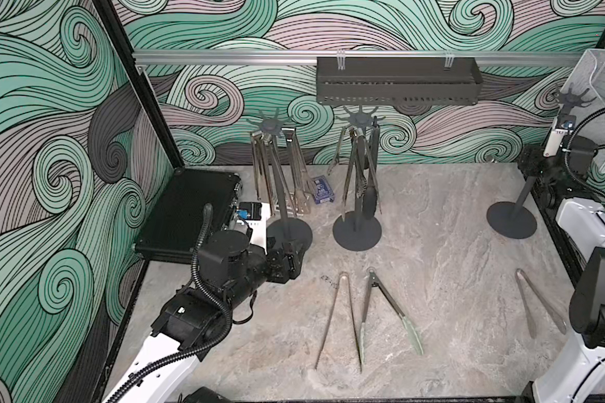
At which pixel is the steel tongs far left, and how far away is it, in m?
(261, 140), 0.732 m
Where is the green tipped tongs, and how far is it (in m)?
(372, 279), 0.961 m
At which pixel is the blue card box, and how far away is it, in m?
(322, 191), 1.147 m
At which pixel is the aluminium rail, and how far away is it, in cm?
(141, 58), 96.5 cm
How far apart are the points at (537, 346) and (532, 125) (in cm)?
65.7
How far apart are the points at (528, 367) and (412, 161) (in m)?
0.686
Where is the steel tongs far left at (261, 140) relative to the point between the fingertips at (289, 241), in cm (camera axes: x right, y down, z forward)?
-5.2, -19.7, -0.9
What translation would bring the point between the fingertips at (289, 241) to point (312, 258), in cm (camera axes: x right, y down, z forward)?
2.4, 7.9, 27.6
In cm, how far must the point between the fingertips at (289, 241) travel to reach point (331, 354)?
30.6
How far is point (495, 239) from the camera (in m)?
1.058
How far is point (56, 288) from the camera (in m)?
0.751
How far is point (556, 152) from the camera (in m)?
0.742
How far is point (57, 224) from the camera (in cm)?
75.4
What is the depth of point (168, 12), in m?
0.904
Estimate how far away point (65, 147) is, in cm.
77.2
